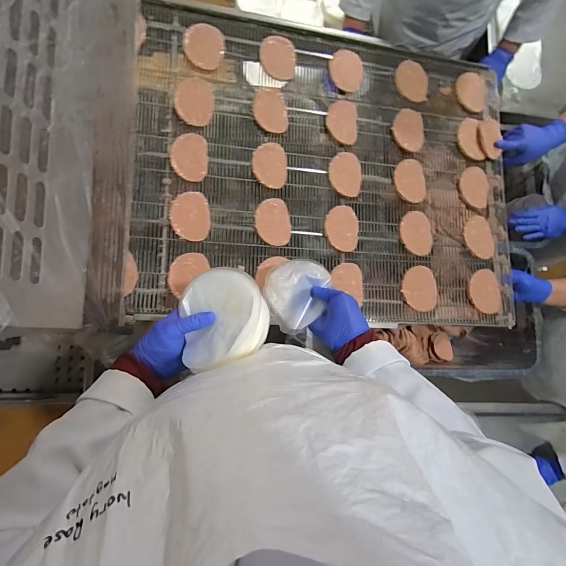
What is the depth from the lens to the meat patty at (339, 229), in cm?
65.6
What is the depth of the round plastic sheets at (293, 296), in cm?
54.4
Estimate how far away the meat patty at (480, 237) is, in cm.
71.3
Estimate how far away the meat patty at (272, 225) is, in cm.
63.5
